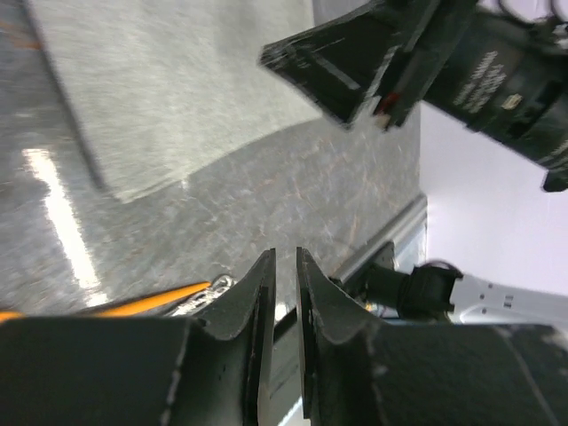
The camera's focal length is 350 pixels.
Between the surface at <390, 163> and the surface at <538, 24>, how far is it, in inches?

16.5 inches.

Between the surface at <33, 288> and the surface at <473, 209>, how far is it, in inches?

29.6 inches.

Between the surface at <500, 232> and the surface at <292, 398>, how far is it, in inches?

21.4 inches.

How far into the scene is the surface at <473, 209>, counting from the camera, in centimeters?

72.6 centimeters.

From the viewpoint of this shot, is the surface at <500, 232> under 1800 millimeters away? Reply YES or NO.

YES.

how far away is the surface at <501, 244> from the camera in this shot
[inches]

28.4 inches.

